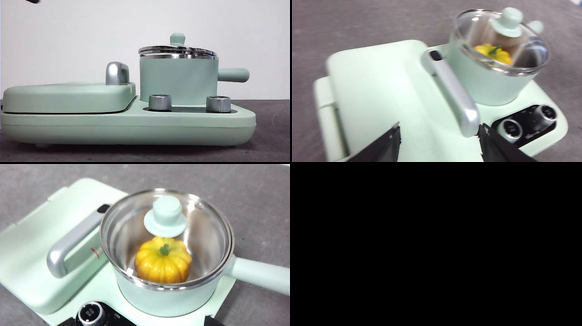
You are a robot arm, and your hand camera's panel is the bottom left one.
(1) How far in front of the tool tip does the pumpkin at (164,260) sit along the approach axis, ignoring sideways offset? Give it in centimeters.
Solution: 17.2 cm
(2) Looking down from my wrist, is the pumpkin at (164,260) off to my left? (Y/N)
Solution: N
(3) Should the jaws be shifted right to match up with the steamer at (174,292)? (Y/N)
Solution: Y
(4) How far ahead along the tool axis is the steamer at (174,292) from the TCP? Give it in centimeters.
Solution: 10.5 cm
